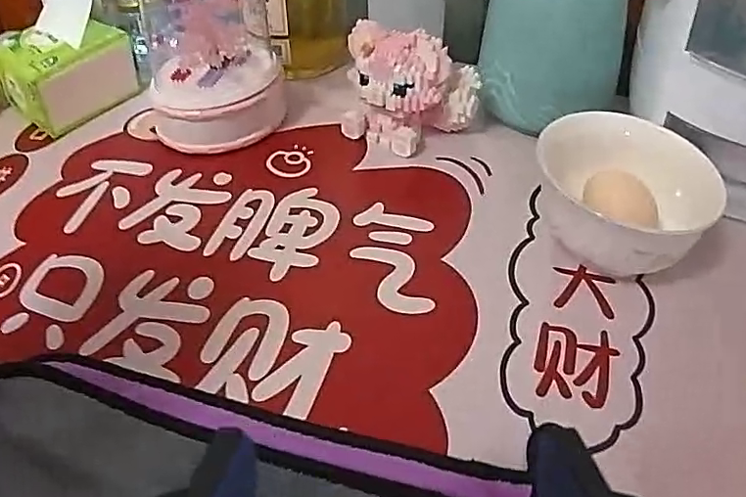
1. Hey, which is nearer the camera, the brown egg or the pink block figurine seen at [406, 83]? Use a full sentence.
Depth-wise, of the brown egg and the pink block figurine seen at [406, 83], the nearer is the brown egg.
